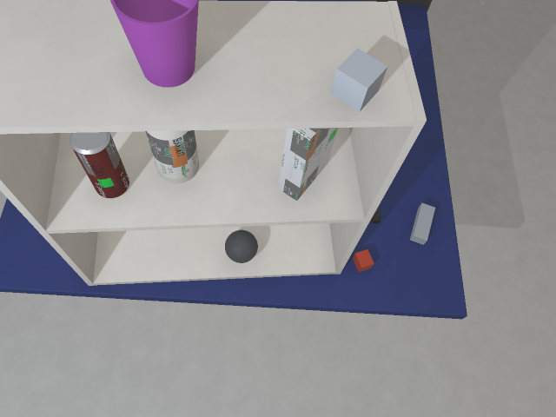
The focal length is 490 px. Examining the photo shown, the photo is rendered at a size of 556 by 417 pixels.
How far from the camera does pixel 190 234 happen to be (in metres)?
1.02

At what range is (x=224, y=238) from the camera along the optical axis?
1.02 m

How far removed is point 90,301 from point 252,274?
0.85m

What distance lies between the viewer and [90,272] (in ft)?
3.11

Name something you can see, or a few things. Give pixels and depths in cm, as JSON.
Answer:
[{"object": "cube", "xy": [358, 79], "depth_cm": 51.1}, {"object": "cup", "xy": [162, 40], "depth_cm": 46.5}, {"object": "ball", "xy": [241, 246], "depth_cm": 94.8}, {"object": "block", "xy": [363, 261], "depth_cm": 100.3}]

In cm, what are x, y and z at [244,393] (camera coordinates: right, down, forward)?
(-10.3, 57.1, 150.6)

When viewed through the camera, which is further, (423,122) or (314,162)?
(314,162)

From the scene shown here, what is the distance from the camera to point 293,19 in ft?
1.96

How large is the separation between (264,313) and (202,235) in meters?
0.68

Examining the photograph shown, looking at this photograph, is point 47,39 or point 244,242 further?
point 244,242

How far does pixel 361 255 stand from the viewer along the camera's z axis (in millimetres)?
1008

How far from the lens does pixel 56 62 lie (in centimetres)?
54.4

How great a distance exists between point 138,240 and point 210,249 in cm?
15.0

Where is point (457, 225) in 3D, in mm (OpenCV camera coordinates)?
(670, 63, 1816)

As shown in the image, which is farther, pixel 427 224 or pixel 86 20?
pixel 427 224

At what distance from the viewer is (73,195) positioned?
29.82 inches

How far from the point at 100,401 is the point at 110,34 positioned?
124.2 cm

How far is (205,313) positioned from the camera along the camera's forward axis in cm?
160.7
